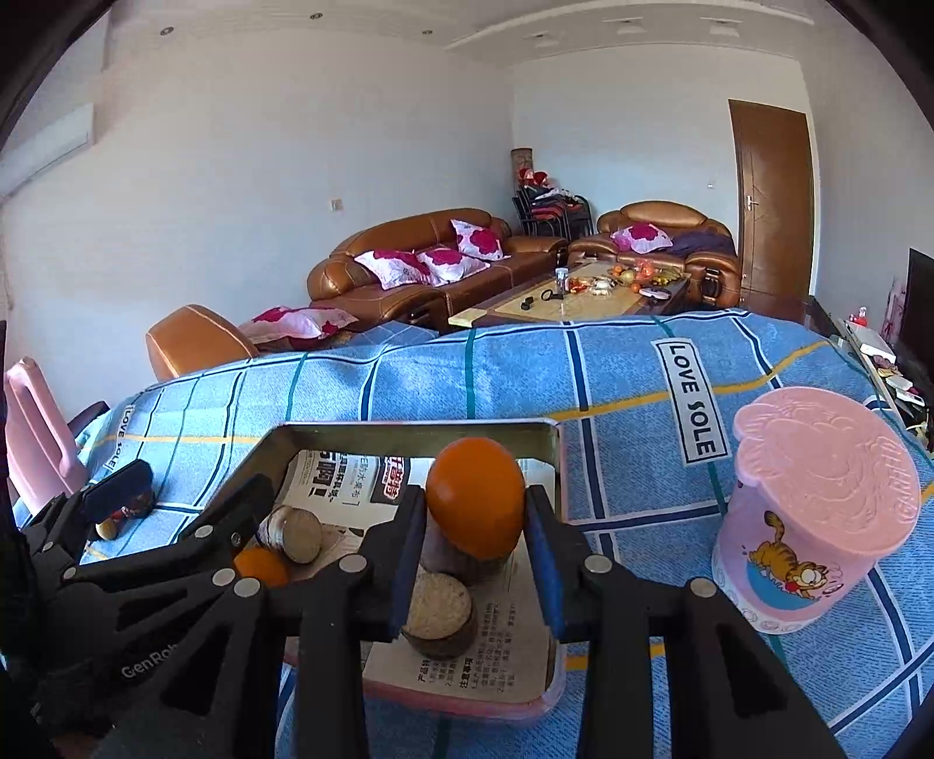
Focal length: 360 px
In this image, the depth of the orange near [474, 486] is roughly 4.1 in.
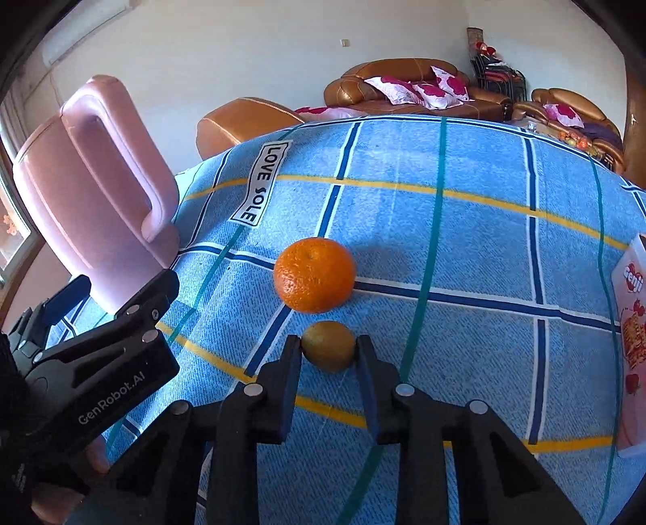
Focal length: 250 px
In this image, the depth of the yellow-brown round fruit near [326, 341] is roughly 4.4 in.
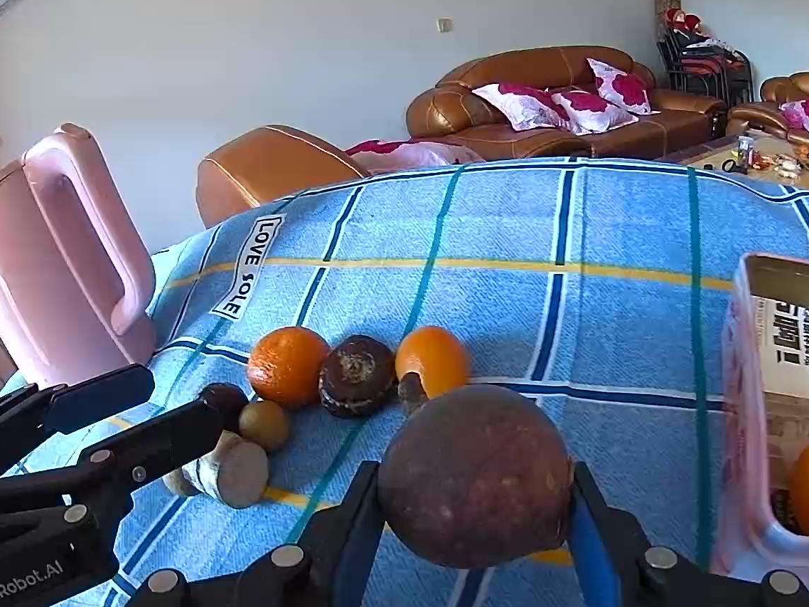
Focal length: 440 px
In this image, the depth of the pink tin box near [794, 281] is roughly 7.0 in.
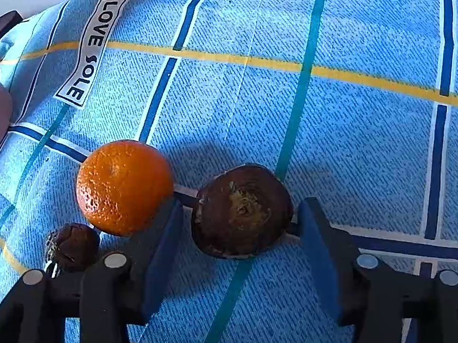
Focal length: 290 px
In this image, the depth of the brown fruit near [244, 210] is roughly 4.2 in.
